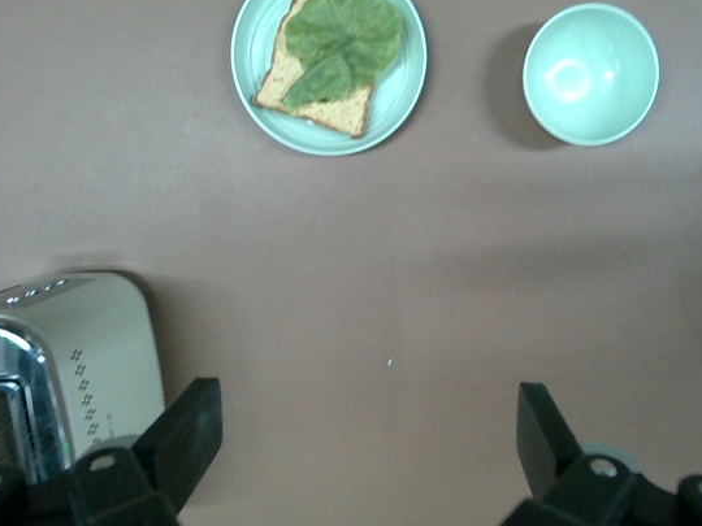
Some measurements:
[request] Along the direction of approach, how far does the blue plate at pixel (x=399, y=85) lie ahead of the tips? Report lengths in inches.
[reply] about 15.0in
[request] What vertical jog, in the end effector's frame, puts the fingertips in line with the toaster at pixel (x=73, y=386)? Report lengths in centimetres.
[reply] down: 9.3cm
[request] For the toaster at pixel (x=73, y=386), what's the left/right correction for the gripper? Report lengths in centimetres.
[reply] left: 25.6cm
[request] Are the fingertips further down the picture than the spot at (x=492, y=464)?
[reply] no
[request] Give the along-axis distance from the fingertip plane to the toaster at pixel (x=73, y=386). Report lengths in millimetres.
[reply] about 232mm
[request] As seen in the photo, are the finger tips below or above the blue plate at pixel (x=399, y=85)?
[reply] below
